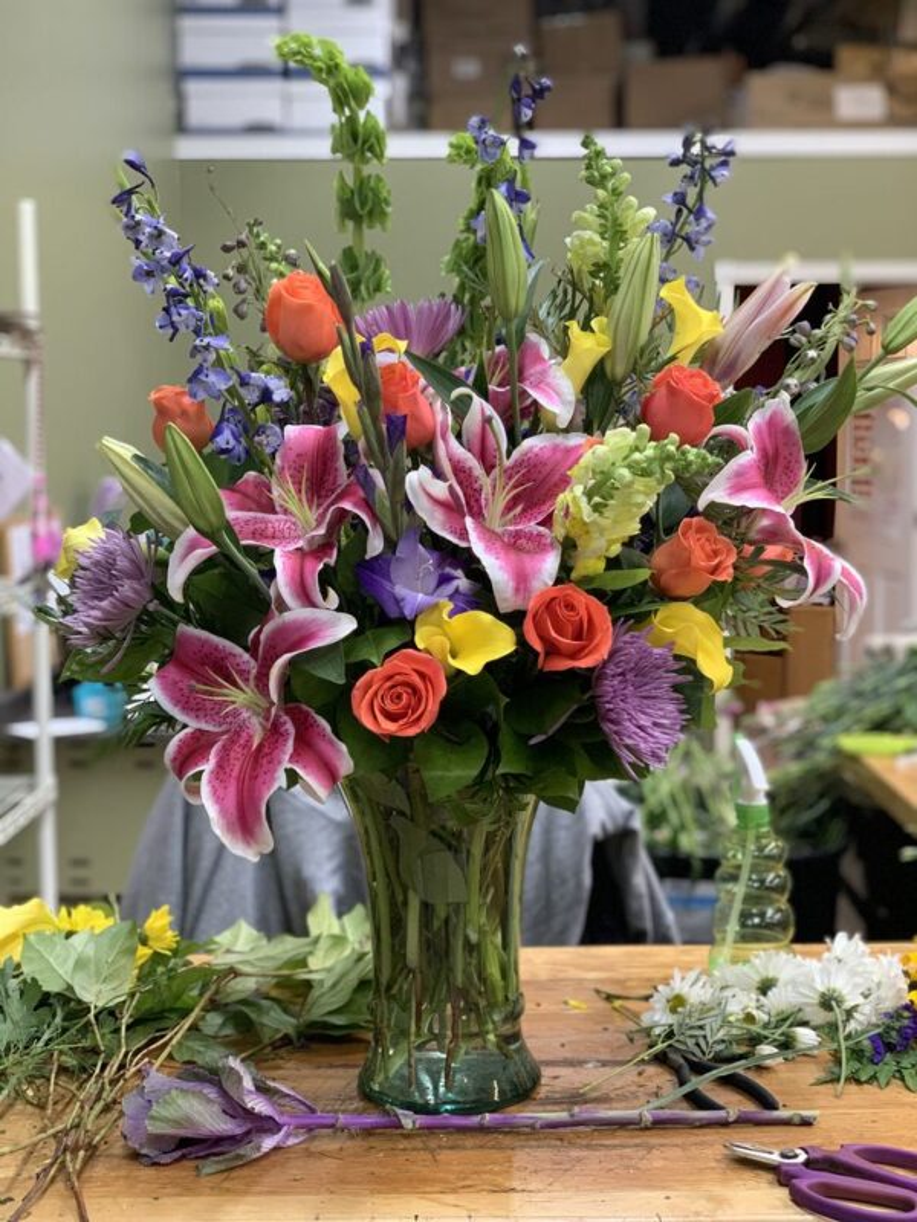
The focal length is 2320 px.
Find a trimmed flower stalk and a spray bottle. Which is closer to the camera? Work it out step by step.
Trimmed flower stalk: at (286, 1118), depth ≈ 164.2 cm
Spray bottle: at (752, 876), depth ≈ 200.9 cm
Depths: 164.2 < 200.9
Closer: trimmed flower stalk
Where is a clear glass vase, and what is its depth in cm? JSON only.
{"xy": [445, 943], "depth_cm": 165.3}
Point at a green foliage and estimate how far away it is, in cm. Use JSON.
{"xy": [356, 153], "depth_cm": 165.1}
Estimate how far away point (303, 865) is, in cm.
262.7
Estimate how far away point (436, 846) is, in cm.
162.7
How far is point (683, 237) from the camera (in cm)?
164.5
